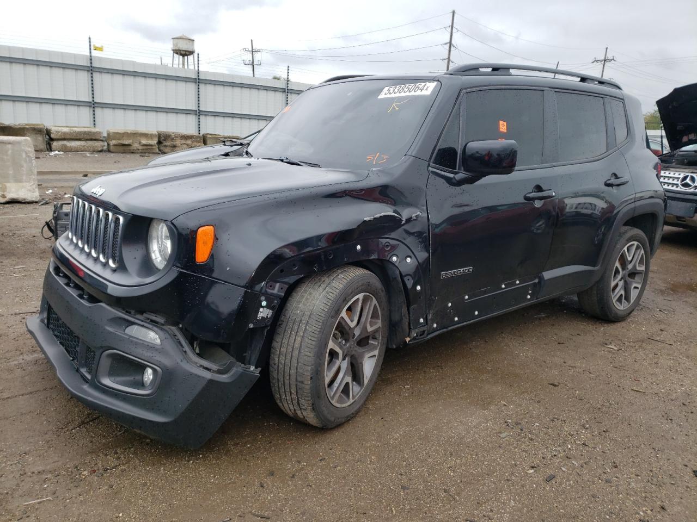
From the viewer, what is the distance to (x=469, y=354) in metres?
4.01

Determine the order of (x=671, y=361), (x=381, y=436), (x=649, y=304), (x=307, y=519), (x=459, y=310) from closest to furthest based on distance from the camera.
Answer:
(x=307, y=519) → (x=381, y=436) → (x=459, y=310) → (x=671, y=361) → (x=649, y=304)

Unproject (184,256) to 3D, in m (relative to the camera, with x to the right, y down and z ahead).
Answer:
(-0.67, -0.02, 2.34)

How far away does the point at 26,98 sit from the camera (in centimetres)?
1795

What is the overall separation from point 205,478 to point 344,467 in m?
0.62

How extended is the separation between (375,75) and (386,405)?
2.16m

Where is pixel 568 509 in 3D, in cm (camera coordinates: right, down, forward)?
(93, 106, 241)

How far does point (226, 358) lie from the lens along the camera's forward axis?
2451mm

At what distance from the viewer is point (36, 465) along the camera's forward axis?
2.49 meters

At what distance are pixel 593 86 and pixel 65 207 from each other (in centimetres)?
507

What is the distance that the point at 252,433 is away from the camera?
284cm

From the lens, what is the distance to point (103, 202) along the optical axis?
2701mm

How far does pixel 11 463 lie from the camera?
251 centimetres

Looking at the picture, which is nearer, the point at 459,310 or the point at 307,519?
the point at 307,519

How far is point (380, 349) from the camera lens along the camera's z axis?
3074 millimetres

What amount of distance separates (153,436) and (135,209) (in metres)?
0.99

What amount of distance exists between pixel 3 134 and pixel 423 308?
1467 cm

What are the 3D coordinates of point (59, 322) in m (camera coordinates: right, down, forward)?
(-1.47, 0.31, 2.89)

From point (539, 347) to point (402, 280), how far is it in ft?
5.66

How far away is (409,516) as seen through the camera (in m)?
2.31

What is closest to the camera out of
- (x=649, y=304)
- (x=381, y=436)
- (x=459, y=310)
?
(x=381, y=436)

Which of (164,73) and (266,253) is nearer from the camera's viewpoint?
(266,253)

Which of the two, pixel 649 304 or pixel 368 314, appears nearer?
pixel 368 314
